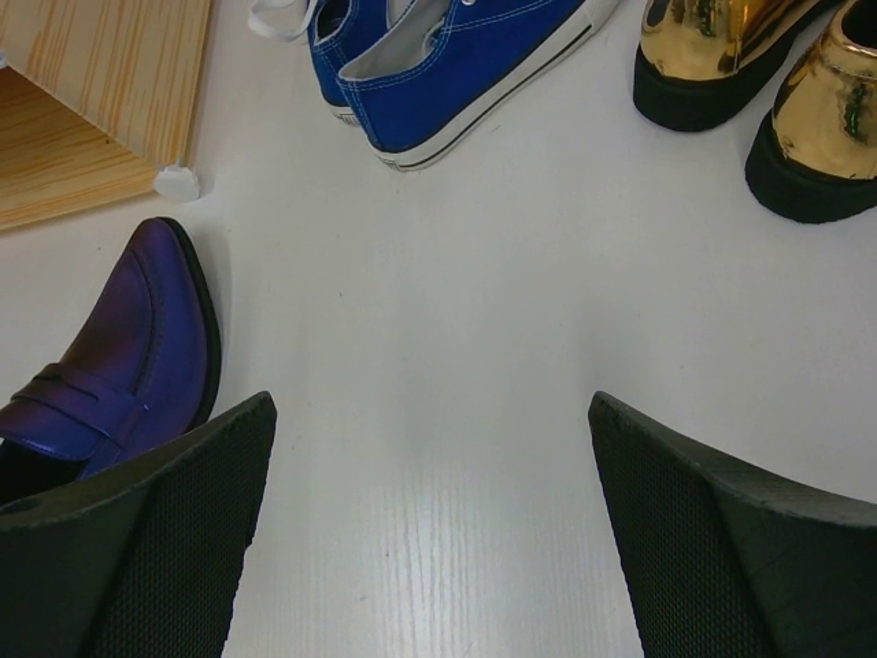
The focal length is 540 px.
Prompt: closest to fingertips? the purple shoe at (134, 383) / the shiny gold black-soled shoe at (811, 165)
Response: the shiny gold black-soled shoe

Prompt: How far is the blue sneaker at (455, 58) from where the fingertips are?
Response: 11.3 inches

